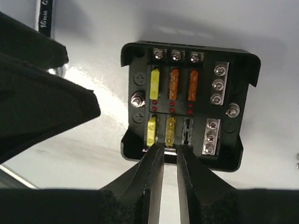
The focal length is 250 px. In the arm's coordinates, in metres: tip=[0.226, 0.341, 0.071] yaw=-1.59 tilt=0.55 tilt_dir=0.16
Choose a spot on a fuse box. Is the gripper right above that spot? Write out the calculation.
Fuse box: at (189, 115)
Where the gripper would land: (171, 130)
Offset right in the image ≈ 0.013 m
Offset up in the image ≈ 0.011 m
Image right, in the arm's axes = (cos(yaw), sin(yaw)) = (cos(-1.59), sin(-1.59)) = (-0.019, -1.000)
Image up, in the arm's axes = (-sin(yaw), cos(yaw)) = (1.000, -0.019)
Move = offset right * image right + offset up * image up = 0.013 * (-0.019, -1.000) + 0.011 * (1.000, -0.019) = (0.011, -0.013) m
Target = tip + move = (0.226, 0.341) + (0.011, -0.013) = (0.237, 0.328) m
Distance to move = sqrt(0.011^2 + (-0.013)^2) = 0.017 m
Lined up (within 0.02 m)? 0.017 < 0.02, so yes
